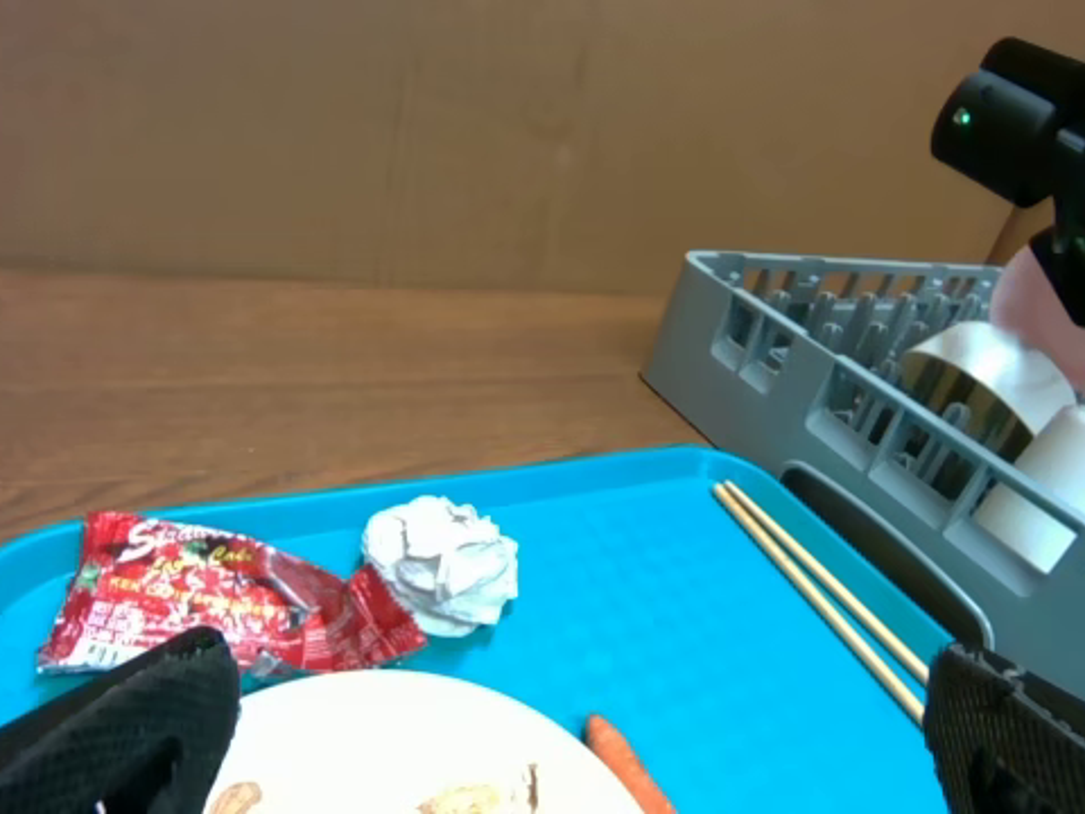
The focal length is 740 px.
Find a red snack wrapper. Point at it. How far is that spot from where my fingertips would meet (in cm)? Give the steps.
Where the fingertips would meet: at (576, 669), depth ≈ 9.5 cm
Red snack wrapper: at (170, 577), depth ≈ 27.9 cm
Forward = object depth - fingertip depth = 27.9 - 9.5 = 18.4 cm
Right of the fingertips ≈ -15.7 cm
Down from the fingertips ≈ 3.1 cm
Straight-line distance = √(forward² + right² + down²) = √(18.4² + (-15.7)² + 3.1²) = 24.4 cm
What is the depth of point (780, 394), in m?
0.471
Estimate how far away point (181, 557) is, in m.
0.285
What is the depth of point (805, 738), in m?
0.313
